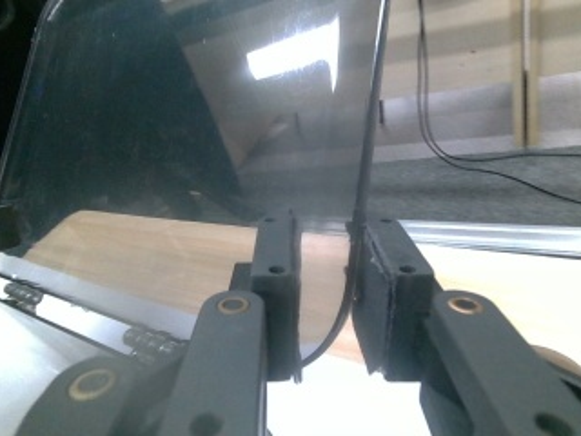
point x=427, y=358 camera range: 2.8 inches
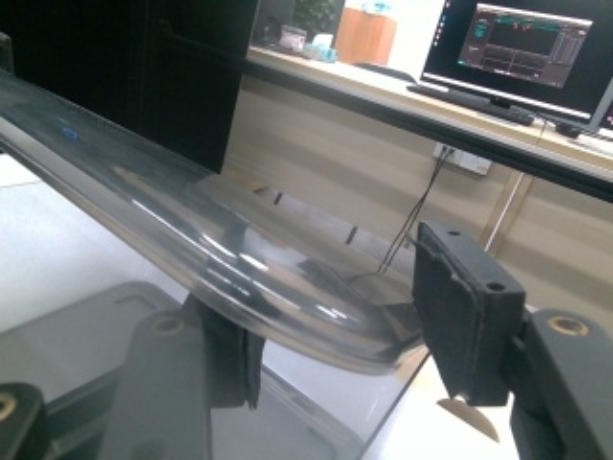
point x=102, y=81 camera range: 53.5 inches
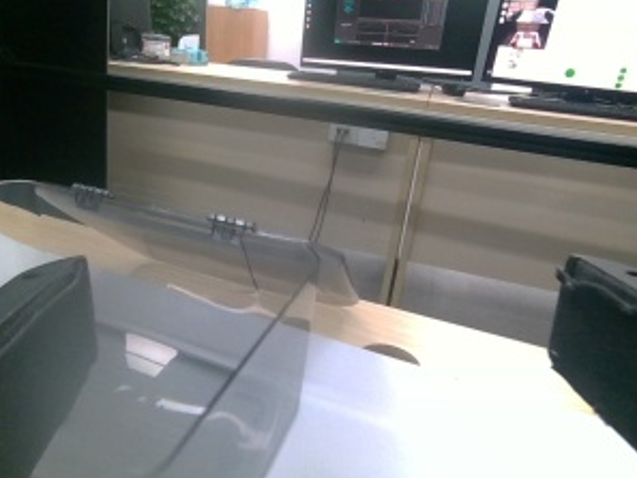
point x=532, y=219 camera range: 53.8 inches
